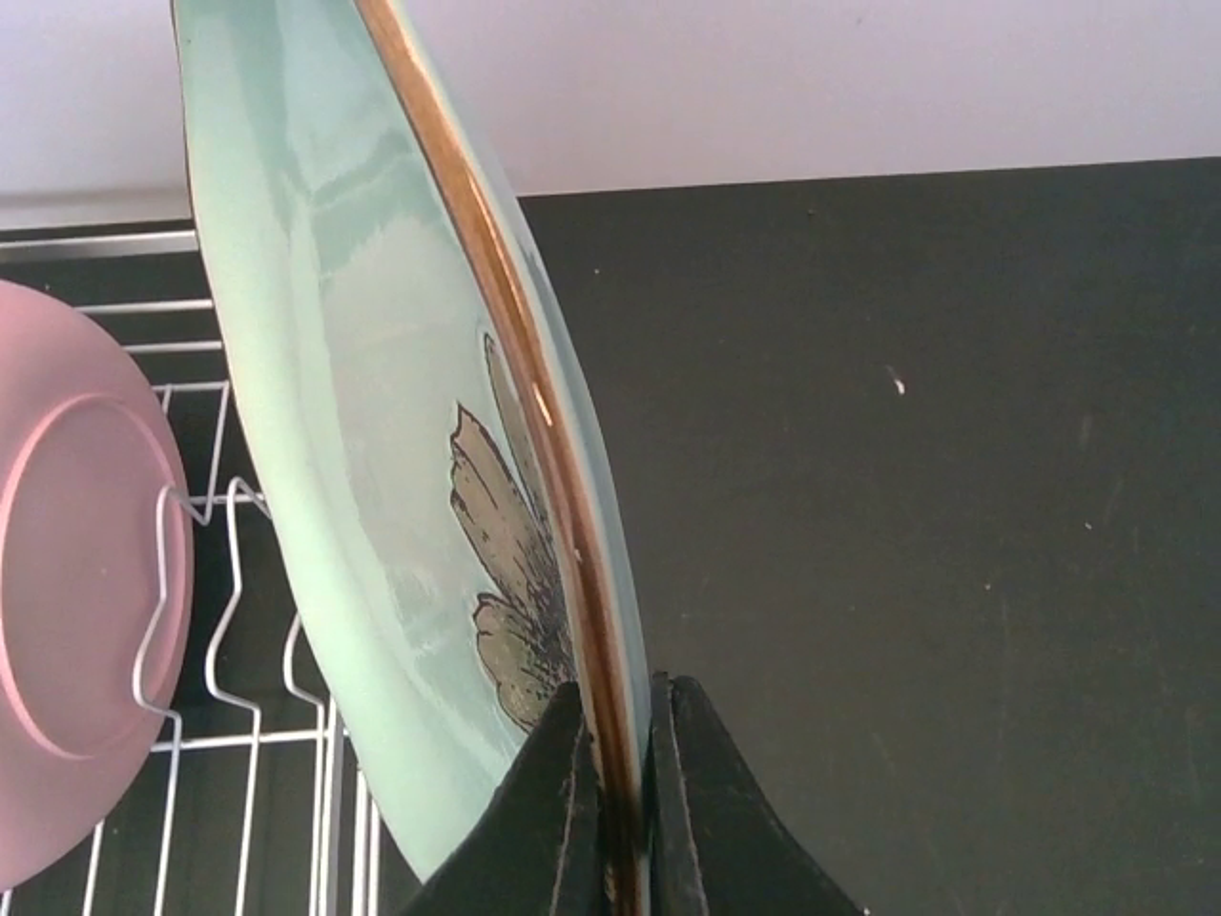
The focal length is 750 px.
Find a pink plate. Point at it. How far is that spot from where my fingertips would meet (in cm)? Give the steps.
Where the fingertips would meet: at (624, 720), depth ≈ 9.6 cm
Pink plate: at (90, 458), depth ≈ 24.7 cm
Ahead = object depth - fingertip depth = 24.7 - 9.6 = 15.1 cm
Right of the fingertips ≈ -17.4 cm
Down from the fingertips ≈ -3.4 cm
Straight-line distance = √(ahead² + right² + down²) = √(15.1² + (-17.4)² + (-3.4)²) = 23.3 cm
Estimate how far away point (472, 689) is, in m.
0.16
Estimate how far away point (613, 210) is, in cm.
44.0
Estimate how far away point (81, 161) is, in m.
0.40
